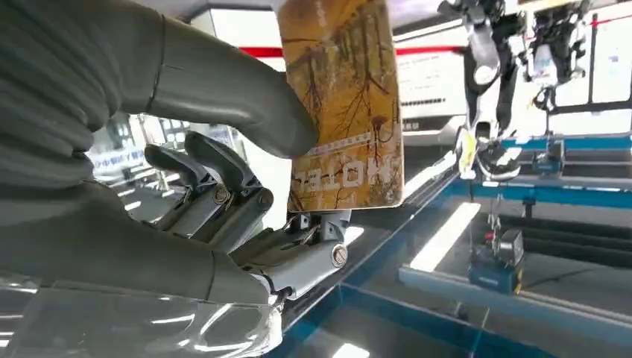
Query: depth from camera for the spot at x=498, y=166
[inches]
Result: Approximately 76.5in.
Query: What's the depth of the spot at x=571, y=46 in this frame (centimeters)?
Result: 329.2cm from the camera.
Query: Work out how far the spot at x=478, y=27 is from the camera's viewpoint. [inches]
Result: The depth is 59.8in.
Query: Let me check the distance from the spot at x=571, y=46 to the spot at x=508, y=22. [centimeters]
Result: approx 244.9cm
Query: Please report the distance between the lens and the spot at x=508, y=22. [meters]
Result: I'd estimate 1.598m.
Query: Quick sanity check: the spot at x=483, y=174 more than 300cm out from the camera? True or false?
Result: False
